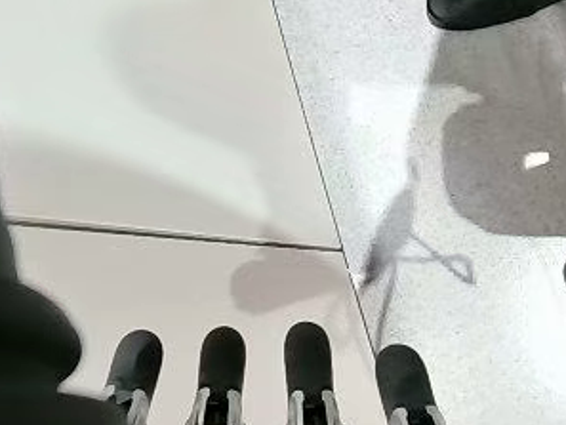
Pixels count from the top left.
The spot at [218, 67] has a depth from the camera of 38 centimetres.
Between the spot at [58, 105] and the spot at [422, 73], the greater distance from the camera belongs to the spot at [422, 73].
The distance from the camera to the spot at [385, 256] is 58 centimetres.
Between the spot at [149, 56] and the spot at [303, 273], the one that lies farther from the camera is the spot at [303, 273].
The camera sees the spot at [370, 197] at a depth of 59 centimetres.
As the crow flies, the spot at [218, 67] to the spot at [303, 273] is 15 centimetres.
